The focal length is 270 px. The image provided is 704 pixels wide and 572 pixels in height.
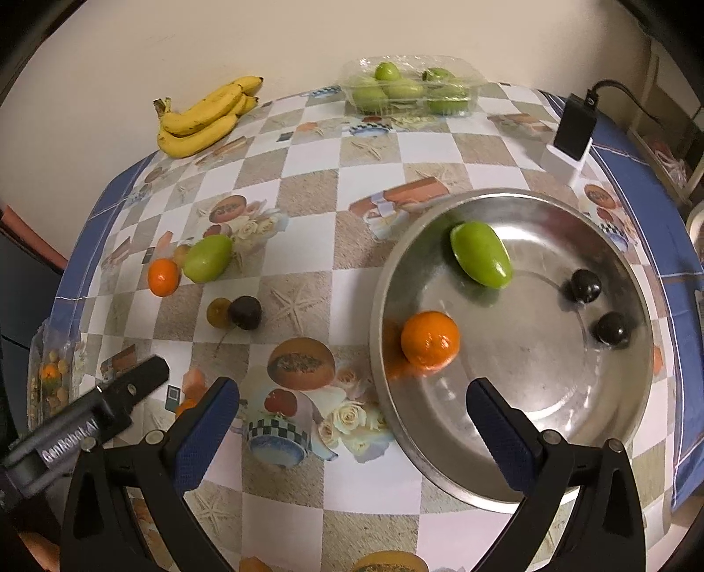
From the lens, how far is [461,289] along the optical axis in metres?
0.19

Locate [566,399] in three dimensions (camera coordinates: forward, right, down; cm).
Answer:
(14.3, 16.0, 7.1)

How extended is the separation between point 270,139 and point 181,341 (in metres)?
0.28

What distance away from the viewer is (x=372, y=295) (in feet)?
0.67

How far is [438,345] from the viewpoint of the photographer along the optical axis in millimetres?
152

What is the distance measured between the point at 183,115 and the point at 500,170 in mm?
496

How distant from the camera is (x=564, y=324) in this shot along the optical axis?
0.16 m

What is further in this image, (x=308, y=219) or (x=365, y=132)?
(x=365, y=132)

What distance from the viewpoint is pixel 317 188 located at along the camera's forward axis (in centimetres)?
25.6

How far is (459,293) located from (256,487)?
21.4 centimetres

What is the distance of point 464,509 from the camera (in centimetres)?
13.1

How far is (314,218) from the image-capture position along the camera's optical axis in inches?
9.54

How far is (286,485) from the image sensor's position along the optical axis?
0.16m

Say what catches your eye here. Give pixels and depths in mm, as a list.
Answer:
- green fruit [480,254]: 168 mm
- checked tablecloth [308,185]: 260 mm
- steel tray [550,422]: 141 mm

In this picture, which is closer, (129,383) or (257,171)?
(129,383)

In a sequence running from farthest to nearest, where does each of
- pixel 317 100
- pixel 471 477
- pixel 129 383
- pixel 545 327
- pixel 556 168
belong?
1. pixel 317 100
2. pixel 556 168
3. pixel 545 327
4. pixel 471 477
5. pixel 129 383

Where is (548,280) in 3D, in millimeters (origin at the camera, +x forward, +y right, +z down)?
(178, 162, -19)

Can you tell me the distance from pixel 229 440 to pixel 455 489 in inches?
6.56
